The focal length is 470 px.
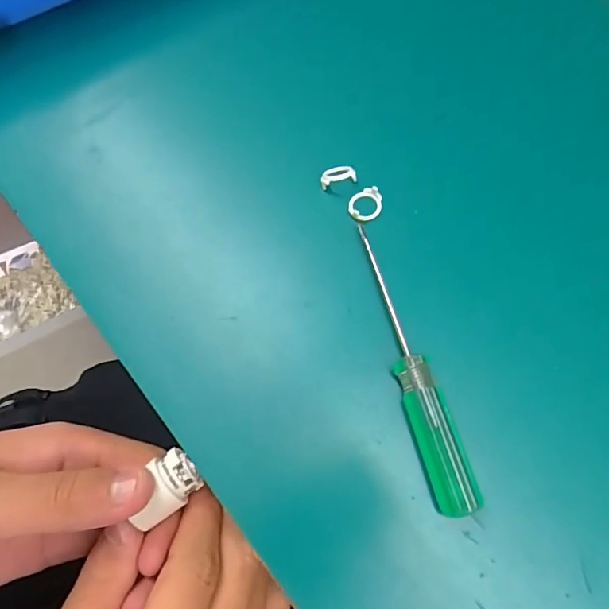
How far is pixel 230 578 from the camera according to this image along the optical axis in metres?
0.179

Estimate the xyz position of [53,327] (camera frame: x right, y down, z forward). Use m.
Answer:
(-0.299, 0.028, 0.566)

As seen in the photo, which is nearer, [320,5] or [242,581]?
[242,581]

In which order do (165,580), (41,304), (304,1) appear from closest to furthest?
1. (165,580)
2. (304,1)
3. (41,304)

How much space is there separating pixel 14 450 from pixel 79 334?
436 millimetres

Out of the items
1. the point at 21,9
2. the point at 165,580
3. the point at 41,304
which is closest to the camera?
the point at 165,580

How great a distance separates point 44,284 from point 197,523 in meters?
0.866

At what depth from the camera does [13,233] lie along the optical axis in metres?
0.984

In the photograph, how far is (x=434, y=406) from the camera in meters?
0.171

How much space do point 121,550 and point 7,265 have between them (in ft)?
3.443

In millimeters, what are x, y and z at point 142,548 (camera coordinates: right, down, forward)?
(-60, 91, 177)

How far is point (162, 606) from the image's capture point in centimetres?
16.3

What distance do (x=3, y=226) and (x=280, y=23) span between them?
34.57 inches

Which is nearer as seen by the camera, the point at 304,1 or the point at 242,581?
the point at 242,581

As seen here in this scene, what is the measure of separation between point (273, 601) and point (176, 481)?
0.242 feet

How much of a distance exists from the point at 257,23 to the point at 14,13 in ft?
0.477

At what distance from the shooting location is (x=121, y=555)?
6.84 inches

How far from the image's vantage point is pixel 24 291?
896mm

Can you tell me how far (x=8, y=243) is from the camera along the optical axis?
3.280ft

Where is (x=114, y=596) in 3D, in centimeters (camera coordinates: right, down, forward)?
(-7.0, 10.7, 17.4)

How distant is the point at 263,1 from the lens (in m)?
0.304

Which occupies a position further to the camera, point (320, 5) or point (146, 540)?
point (320, 5)

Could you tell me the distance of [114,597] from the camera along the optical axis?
6.84 inches
